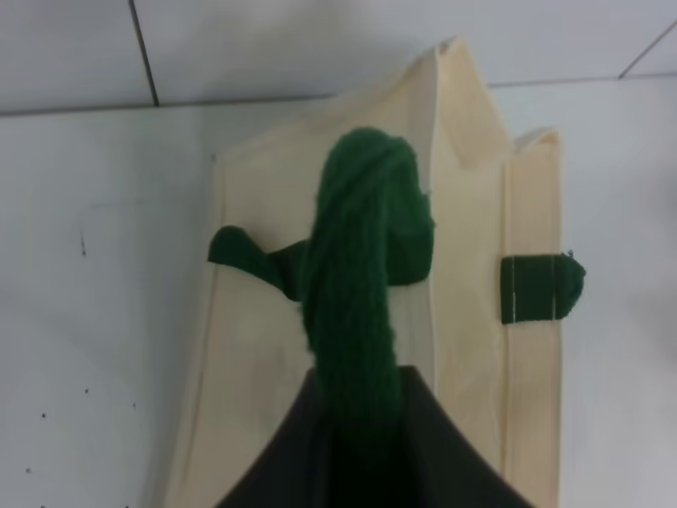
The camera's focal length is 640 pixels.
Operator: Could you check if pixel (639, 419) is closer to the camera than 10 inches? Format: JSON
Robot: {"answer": false}
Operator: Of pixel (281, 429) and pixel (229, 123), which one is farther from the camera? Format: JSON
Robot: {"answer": "pixel (229, 123)"}
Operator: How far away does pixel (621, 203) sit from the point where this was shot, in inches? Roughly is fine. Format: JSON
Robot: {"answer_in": 20}
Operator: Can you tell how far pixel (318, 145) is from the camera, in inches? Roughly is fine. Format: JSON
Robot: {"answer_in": 18}
